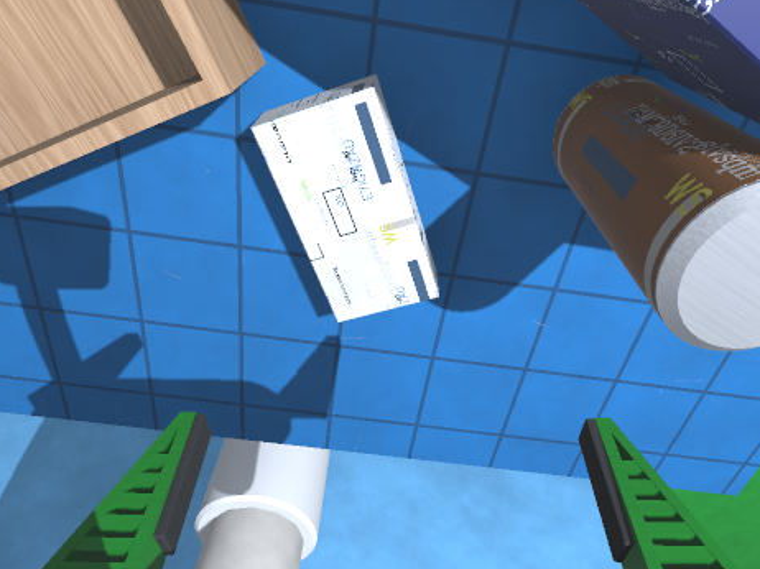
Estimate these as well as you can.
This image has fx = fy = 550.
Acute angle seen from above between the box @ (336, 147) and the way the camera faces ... 22 deg
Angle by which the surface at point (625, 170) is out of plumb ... 0 deg
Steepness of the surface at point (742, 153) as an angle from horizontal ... 90 deg
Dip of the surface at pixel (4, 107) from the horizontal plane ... 0 deg
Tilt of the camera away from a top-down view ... 31 deg
